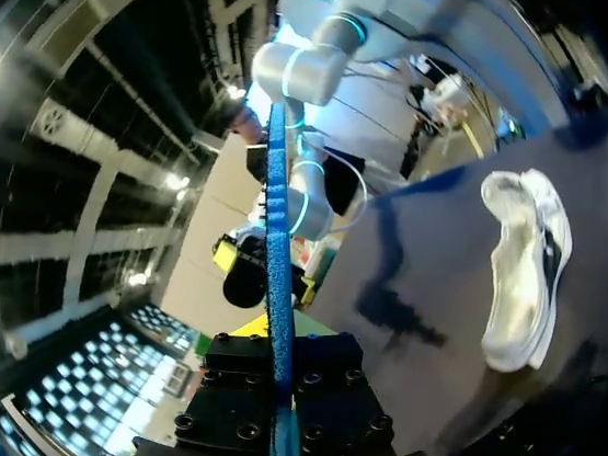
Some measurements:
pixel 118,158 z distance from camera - 3.809 m
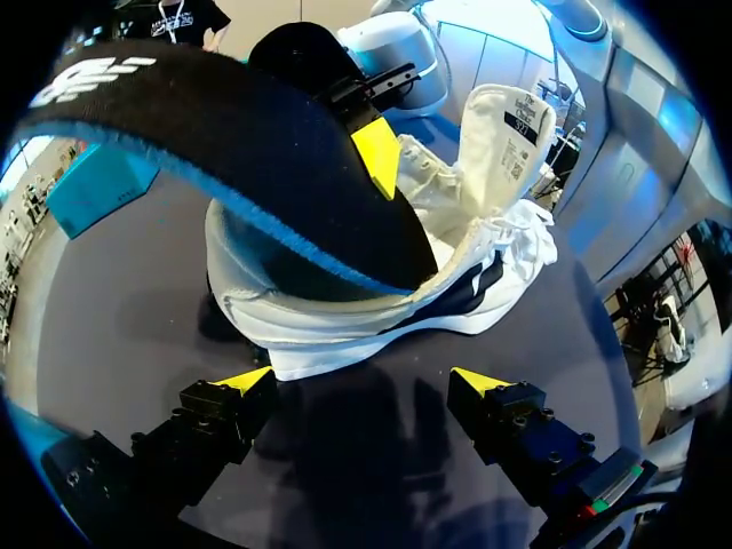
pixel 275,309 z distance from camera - 0.099 m
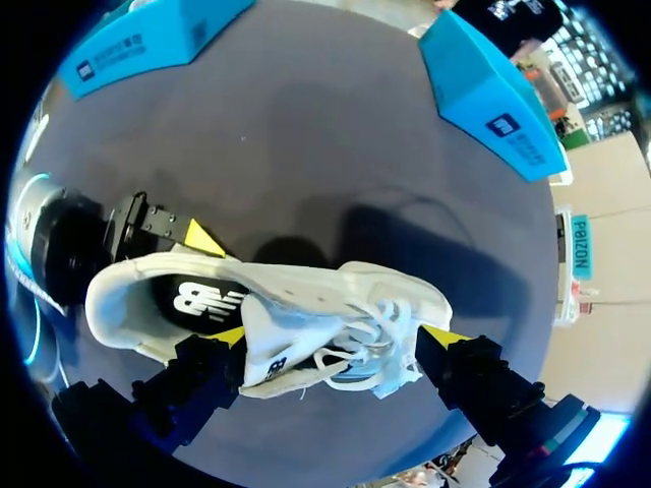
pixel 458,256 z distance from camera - 0.263 m
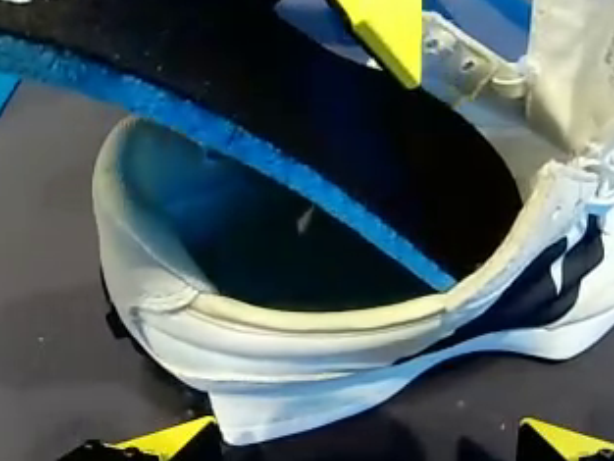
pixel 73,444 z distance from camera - 0.159 m
